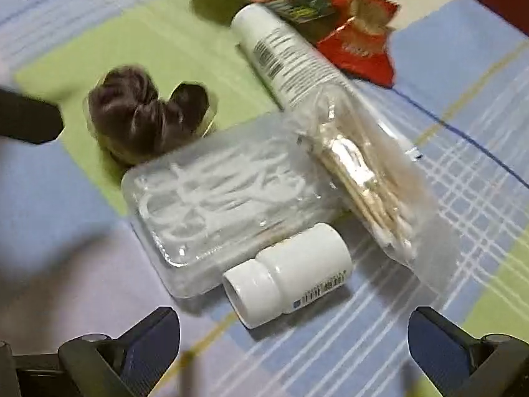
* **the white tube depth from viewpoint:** 24 centimetres
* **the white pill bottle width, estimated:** 3 centimetres
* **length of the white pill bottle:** 5 centimetres
